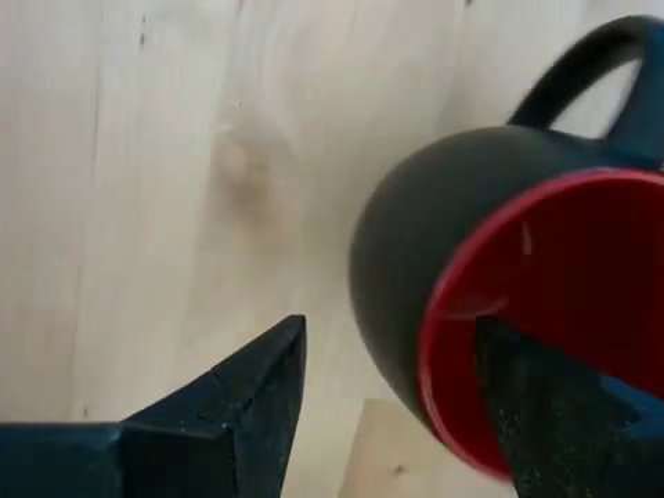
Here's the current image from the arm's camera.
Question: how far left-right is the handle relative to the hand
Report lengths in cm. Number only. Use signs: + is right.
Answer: 7.1

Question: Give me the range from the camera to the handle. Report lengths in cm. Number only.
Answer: 12.4

